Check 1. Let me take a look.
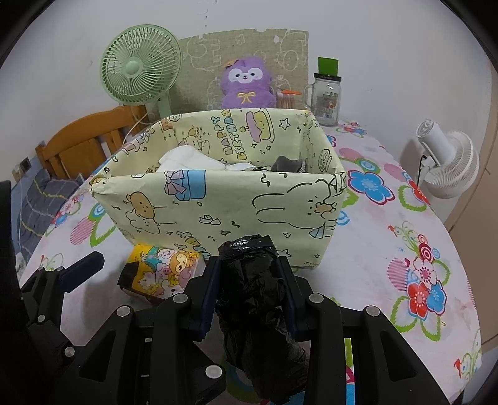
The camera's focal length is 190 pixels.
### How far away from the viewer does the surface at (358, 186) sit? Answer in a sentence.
The distance from the camera to the surface at (358, 186) is 24.3 cm.

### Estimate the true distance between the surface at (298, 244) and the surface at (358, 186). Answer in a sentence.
A string stretched from the surface at (298, 244) to the surface at (358, 186) would measure 17.5 cm.

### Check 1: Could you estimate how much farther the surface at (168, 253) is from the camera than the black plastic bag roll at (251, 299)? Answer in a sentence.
Along the viewing axis, the surface at (168, 253) lies beyond the black plastic bag roll at (251, 299) by 5.8 cm.

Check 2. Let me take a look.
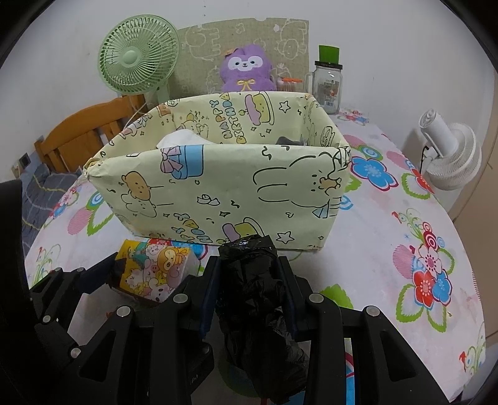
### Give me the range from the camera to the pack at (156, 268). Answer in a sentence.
The photo places the pack at (156, 268) at a depth of 12.9 cm.

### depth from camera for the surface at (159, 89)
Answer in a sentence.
In camera coordinates, the surface at (159, 89) has a depth of 39.9 cm.

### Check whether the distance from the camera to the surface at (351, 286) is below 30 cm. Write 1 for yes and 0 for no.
1

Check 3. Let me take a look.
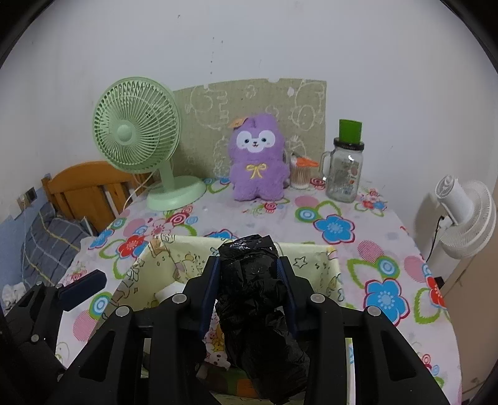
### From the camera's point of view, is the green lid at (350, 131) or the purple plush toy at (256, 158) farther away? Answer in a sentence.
Checking the purple plush toy at (256, 158) against the green lid at (350, 131), the farther from the camera turns out to be the purple plush toy.

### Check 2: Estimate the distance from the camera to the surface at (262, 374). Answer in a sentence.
Relative to the camera, the surface at (262, 374) sits at a depth of 7.3 cm.

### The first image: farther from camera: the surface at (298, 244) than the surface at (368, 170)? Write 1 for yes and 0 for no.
0

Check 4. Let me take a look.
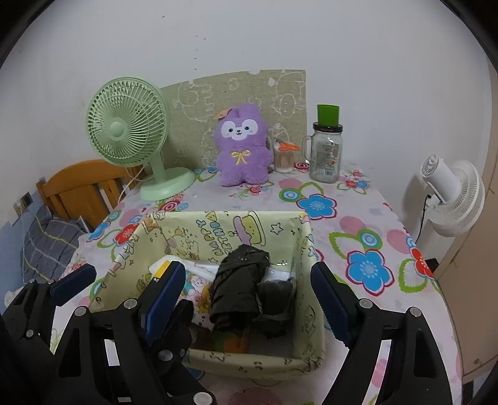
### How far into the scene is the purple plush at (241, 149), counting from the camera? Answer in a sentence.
The distance from the camera to the purple plush at (241, 149) is 42.7 cm.

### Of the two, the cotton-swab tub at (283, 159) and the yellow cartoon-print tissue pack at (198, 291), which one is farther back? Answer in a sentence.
Depth comparison of the cotton-swab tub at (283, 159) and the yellow cartoon-print tissue pack at (198, 291): the farther is the cotton-swab tub.

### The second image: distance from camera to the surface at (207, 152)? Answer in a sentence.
The range from the camera to the surface at (207, 152) is 9.5 cm.

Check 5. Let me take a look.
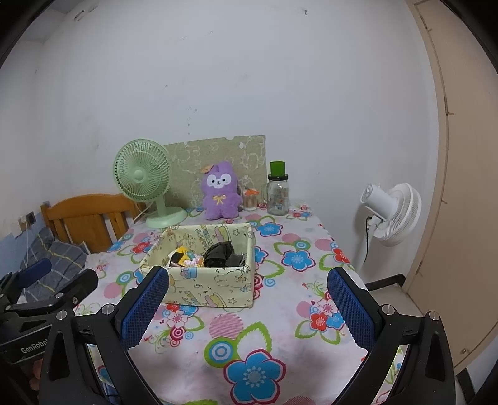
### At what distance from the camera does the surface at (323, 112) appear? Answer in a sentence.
From the viewpoint of this photo, the surface at (323, 112) is 66.0 cm away.

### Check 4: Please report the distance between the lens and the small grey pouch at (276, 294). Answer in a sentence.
Measured from the camera, the small grey pouch at (276, 294) is 16.2 cm away.

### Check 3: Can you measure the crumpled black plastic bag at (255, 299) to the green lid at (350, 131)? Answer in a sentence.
The straight-line distance between the crumpled black plastic bag at (255, 299) and the green lid at (350, 131) is 37.6 cm.

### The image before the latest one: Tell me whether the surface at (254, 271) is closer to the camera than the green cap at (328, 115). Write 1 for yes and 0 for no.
1

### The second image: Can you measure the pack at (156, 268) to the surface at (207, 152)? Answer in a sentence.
The direct distance between the pack at (156, 268) and the surface at (207, 152) works out to 9.4 cm.

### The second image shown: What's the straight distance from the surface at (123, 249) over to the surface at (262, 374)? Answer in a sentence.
In the real scene, the surface at (123, 249) and the surface at (262, 374) are separated by 14.3 cm, point to point.

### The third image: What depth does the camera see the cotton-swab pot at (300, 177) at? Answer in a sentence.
The camera sees the cotton-swab pot at (300, 177) at a depth of 45.6 cm.

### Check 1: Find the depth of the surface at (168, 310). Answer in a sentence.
The z-distance from the camera to the surface at (168, 310) is 6.7 cm.

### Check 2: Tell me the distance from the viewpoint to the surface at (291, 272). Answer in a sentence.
In camera coordinates, the surface at (291, 272) has a depth of 9.8 cm.

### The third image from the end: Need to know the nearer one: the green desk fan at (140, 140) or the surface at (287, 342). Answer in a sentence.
Weighing the green desk fan at (140, 140) against the surface at (287, 342) for camera distance, the nearer is the surface at (287, 342).

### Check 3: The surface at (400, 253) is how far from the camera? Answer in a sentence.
Relative to the camera, the surface at (400, 253) sits at a depth of 25.5 cm.

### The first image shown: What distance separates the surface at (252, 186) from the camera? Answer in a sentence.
Along the camera's viewing axis, the surface at (252, 186) is 10.2 cm out.

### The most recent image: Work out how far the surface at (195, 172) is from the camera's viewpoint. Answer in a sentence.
In camera coordinates, the surface at (195, 172) has a depth of 75.3 cm.

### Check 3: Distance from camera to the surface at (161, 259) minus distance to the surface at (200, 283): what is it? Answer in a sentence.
The depth gap between the surface at (200, 283) and the farther surface at (161, 259) is 10.7 cm.

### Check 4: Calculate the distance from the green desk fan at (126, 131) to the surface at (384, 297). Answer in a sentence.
From the green desk fan at (126, 131) to the surface at (384, 297) it is 52.2 cm.

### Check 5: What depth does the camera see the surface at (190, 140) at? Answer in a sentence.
Relative to the camera, the surface at (190, 140) sits at a depth of 70.2 cm.

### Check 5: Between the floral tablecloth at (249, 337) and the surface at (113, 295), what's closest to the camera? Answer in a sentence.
Between the floral tablecloth at (249, 337) and the surface at (113, 295), the one that comes first in depth is the floral tablecloth at (249, 337).

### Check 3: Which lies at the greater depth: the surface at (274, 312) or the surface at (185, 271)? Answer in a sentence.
Comparing how far the surface at (274, 312) and the surface at (185, 271) are from the camera, the farther is the surface at (185, 271).

